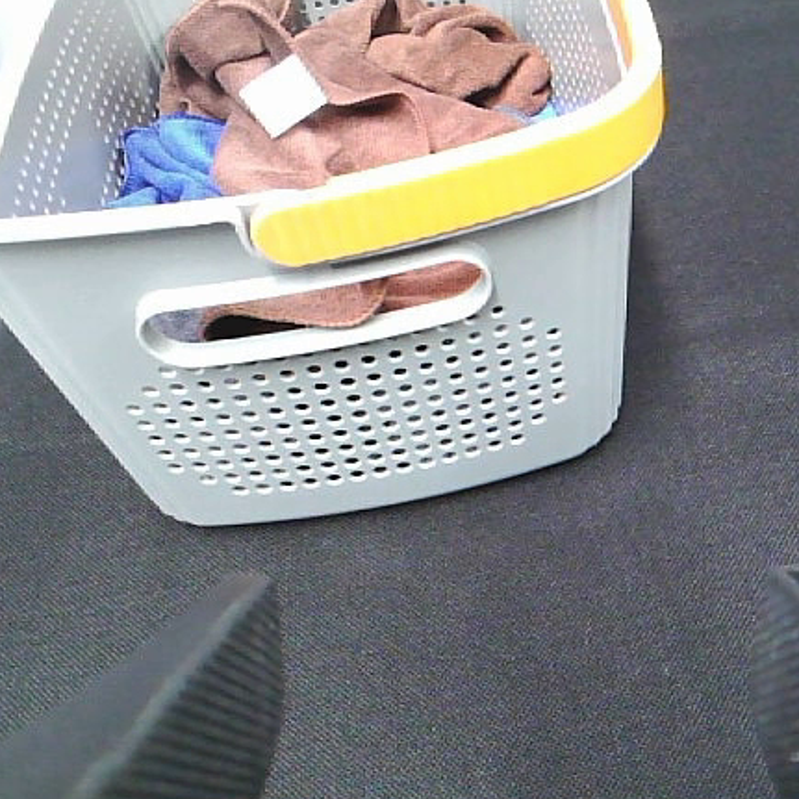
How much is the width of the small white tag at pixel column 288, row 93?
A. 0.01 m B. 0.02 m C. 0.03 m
C

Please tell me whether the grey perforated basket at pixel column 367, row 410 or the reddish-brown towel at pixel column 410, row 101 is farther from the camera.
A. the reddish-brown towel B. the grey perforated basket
A

